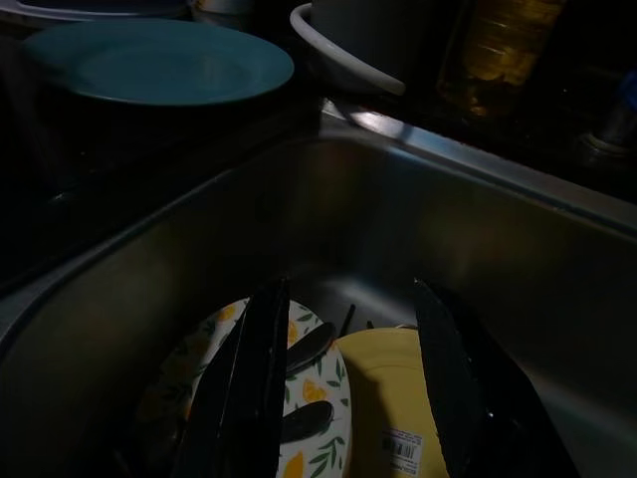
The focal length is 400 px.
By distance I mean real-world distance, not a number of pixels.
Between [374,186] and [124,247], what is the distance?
237mm

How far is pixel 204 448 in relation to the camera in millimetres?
62

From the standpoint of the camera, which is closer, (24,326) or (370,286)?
(24,326)

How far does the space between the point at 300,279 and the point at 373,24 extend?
0.263 meters

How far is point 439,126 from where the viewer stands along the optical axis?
377 mm

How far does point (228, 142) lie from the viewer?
1.021 ft

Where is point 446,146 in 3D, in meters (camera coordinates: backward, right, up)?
(-0.375, 0.121, 0.079)

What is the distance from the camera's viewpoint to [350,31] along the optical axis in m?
0.354

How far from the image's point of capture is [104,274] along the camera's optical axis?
9.35 inches

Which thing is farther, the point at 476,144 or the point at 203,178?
the point at 476,144

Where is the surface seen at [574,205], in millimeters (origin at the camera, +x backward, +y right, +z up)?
(-335, 216, 21)

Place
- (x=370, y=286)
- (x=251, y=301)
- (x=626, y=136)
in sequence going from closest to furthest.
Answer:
1. (x=251, y=301)
2. (x=626, y=136)
3. (x=370, y=286)

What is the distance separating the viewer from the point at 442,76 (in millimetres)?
406

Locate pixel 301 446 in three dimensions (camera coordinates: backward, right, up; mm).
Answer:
(-228, -9, -123)

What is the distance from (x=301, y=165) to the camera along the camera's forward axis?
375 millimetres

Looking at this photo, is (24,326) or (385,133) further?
(385,133)

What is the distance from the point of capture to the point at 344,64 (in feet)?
1.103

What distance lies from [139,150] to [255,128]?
105 millimetres

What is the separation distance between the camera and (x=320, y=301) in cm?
45.5

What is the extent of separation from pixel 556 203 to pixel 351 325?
234 millimetres

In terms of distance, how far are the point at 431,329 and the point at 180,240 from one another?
0.754ft

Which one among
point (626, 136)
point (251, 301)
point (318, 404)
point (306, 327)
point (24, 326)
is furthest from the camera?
point (626, 136)

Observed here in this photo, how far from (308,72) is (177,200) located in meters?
0.213
